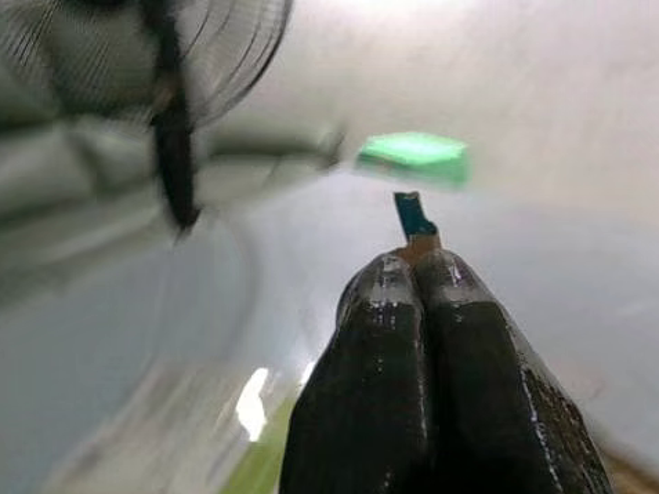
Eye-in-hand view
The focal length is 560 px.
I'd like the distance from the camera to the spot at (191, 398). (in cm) 28.9
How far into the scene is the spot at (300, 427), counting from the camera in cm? 6.2
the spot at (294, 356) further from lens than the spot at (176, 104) No
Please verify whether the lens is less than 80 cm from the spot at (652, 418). Yes
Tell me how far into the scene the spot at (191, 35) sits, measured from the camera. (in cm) 68.3
